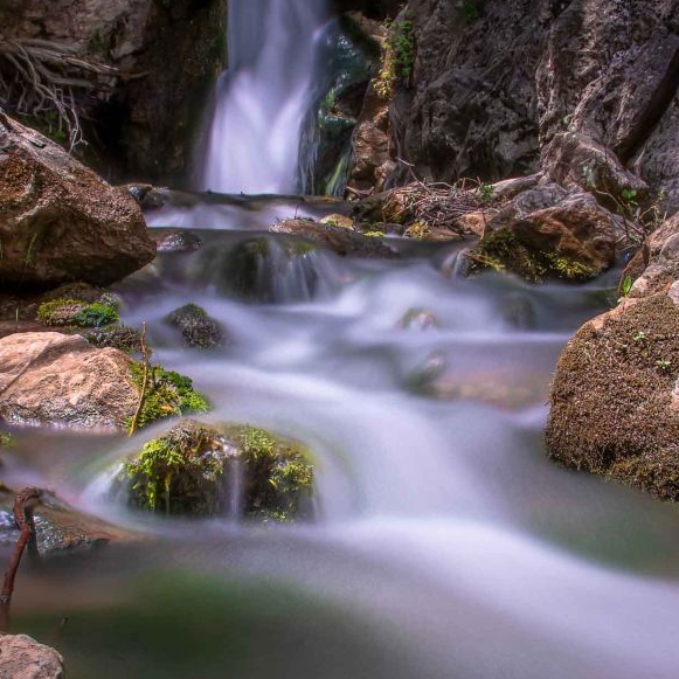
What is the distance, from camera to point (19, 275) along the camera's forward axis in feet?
17.9

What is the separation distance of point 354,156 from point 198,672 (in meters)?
11.4

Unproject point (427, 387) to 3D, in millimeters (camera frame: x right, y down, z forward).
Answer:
(490, 268, 4317)

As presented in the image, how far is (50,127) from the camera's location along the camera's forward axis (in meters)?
12.4

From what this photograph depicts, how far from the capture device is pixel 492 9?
1048 cm

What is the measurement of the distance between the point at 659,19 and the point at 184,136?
843 cm

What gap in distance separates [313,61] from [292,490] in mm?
12928

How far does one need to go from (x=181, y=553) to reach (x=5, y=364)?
1748 mm

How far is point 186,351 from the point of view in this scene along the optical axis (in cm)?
496

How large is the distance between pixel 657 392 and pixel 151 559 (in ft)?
7.20

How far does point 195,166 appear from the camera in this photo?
13.7 metres

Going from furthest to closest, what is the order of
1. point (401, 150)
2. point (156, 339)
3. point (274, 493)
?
point (401, 150) → point (156, 339) → point (274, 493)

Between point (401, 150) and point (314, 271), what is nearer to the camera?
point (314, 271)

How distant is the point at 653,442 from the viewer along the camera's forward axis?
3.22 meters

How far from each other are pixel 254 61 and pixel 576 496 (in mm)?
13036

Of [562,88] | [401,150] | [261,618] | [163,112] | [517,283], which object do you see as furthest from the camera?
[163,112]

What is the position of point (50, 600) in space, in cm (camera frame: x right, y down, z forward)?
(-87, 79, 233)

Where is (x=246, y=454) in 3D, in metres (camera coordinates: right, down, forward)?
(-0.36, 0.45, 3.00)

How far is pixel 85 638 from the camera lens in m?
2.15

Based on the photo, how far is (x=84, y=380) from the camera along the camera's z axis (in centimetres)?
378

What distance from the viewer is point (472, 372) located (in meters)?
4.39

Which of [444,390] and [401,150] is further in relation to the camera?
[401,150]

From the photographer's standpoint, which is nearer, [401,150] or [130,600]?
[130,600]
